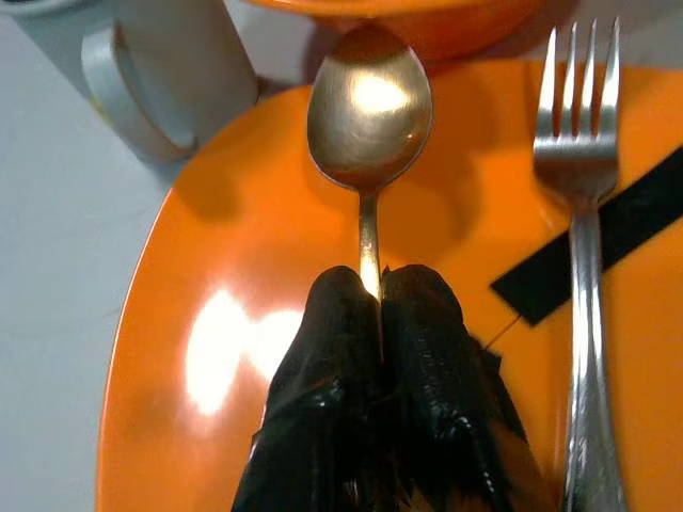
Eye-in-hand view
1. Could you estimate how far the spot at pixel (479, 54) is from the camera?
Approximately 0.193 metres.
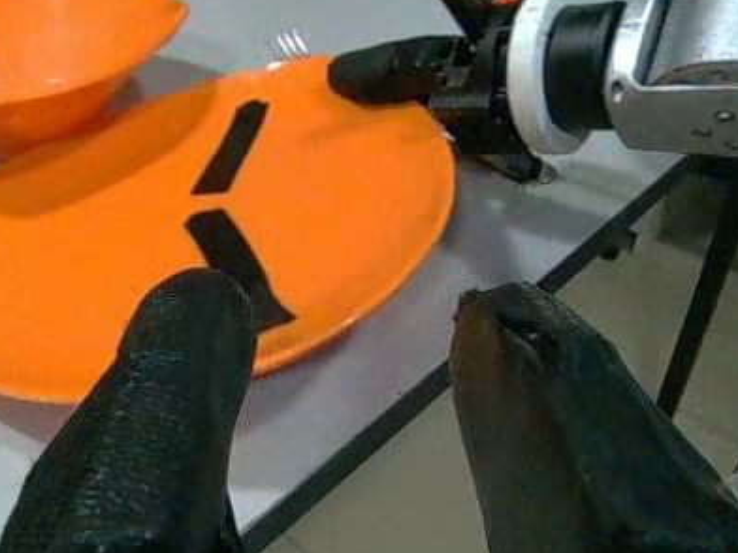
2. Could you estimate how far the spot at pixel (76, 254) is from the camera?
Approximately 0.306 metres.
